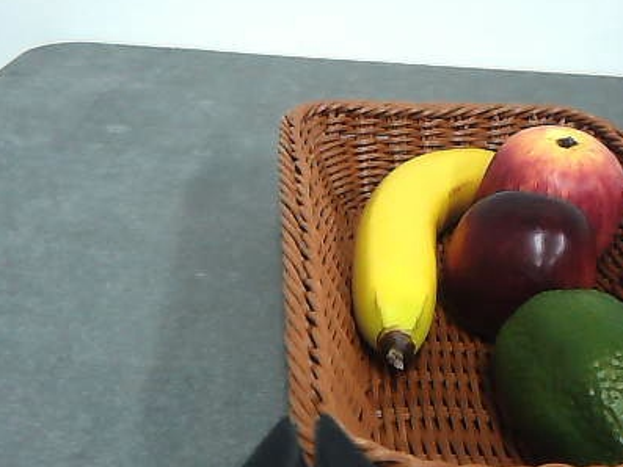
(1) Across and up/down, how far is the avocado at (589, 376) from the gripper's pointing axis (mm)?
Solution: right: 92, down: 45
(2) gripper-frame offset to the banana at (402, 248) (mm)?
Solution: right: 41, down: 31, forward: 191
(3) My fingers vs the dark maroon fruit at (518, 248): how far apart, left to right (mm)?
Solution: right: 85
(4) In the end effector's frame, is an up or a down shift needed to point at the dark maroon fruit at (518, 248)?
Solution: down
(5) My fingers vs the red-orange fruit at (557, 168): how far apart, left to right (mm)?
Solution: right: 115
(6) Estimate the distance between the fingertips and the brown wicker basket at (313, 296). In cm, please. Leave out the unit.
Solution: 13.3
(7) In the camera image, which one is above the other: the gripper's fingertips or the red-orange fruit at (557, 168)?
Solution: the red-orange fruit at (557, 168)
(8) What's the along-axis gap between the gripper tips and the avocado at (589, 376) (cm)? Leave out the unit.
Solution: 10.3
